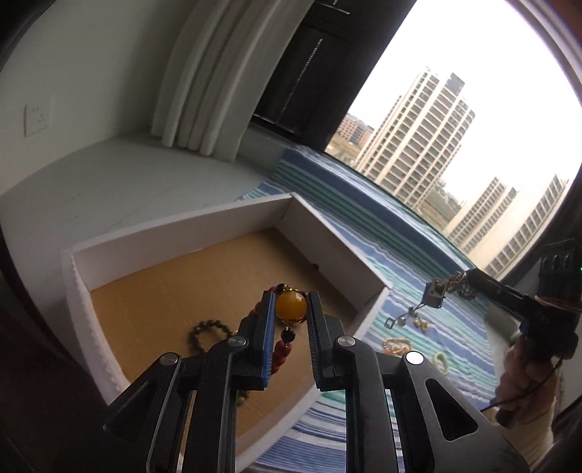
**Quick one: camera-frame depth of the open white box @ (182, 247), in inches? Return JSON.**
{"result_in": 14.6}

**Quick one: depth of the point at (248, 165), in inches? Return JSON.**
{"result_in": 30.5}

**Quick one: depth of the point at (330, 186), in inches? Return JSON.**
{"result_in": 30.1}

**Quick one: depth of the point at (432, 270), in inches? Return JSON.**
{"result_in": 31.5}

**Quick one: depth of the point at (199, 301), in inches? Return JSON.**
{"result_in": 13.3}

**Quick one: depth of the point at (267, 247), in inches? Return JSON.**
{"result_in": 19.9}

